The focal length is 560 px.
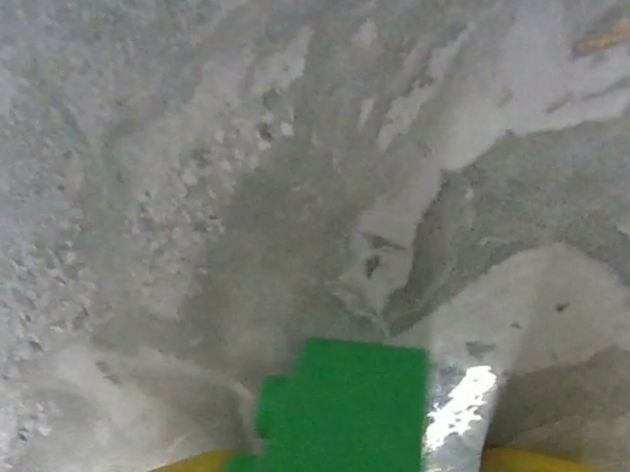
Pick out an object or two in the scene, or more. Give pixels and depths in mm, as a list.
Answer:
- green brick (344,420): 69 mm

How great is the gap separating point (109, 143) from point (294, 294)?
0.03 m

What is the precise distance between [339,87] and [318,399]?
40 mm

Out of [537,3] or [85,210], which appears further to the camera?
[85,210]

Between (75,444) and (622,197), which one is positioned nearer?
(622,197)

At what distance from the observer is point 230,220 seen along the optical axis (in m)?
0.08

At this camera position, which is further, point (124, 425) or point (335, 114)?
point (124, 425)

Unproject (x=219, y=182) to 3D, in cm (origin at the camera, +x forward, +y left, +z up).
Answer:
(7.7, 1.3, 0.7)

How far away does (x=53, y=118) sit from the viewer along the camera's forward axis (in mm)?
78

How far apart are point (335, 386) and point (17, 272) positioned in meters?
0.05

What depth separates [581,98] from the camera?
0.06 meters

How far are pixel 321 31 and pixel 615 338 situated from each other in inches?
2.23

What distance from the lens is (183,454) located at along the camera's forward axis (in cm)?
9.9

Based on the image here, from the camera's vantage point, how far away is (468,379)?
0.08m

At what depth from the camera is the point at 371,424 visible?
68 millimetres

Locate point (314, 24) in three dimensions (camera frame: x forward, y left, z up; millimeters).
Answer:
(67, 0, 25)

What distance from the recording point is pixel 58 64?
7.5 cm

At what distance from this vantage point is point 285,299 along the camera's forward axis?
8.2cm
